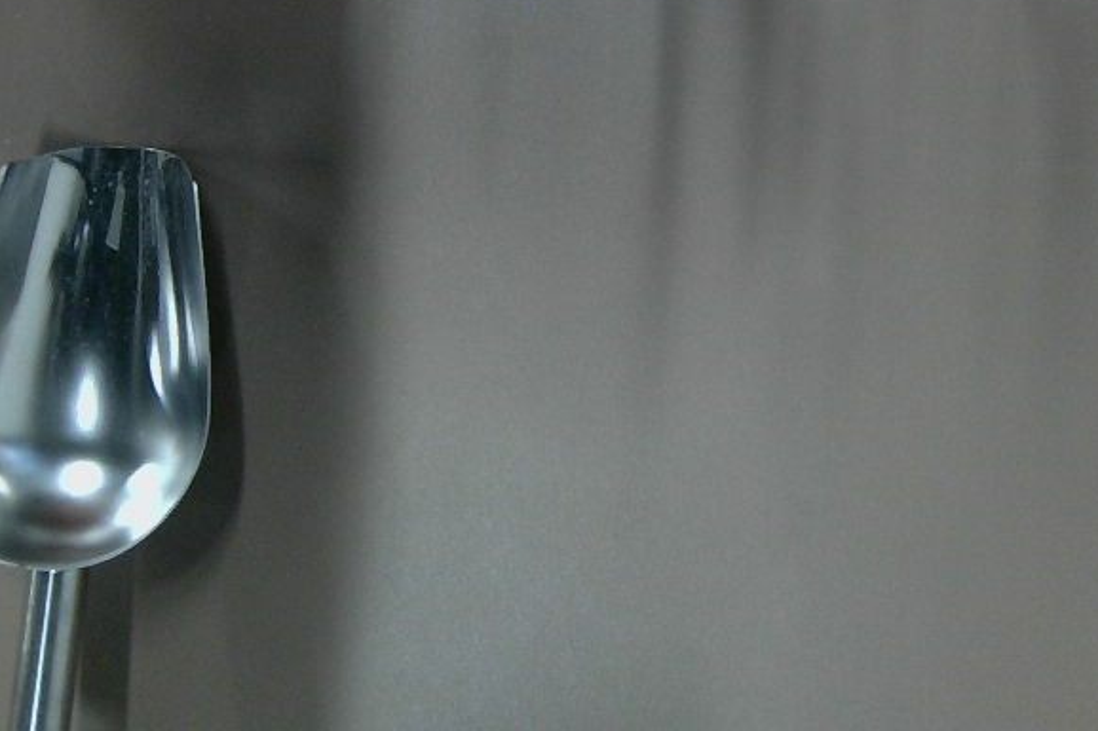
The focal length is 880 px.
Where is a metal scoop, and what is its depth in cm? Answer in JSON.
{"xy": [82, 354], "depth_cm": 30.9}
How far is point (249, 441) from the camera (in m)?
0.335
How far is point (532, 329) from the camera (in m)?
0.336
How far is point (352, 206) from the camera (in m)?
0.332
